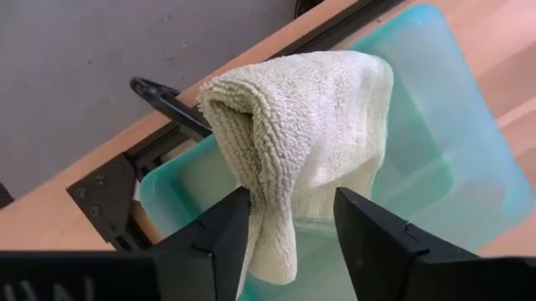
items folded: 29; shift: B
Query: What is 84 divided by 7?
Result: 12
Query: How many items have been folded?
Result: 29 items
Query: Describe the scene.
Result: A black gripper is positioned at a pale, folded terry cloth above a translucent teal container. The container sits on a wooden surface with black metal hardware nearby. A plain grey area is visible at the upper left.
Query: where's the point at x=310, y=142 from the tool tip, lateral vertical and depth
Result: It needs 7 mm to the right, 20 mm up and 13 mm forward.
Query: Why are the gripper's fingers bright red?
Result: They aren't red; they're black.
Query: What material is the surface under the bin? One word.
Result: Wood
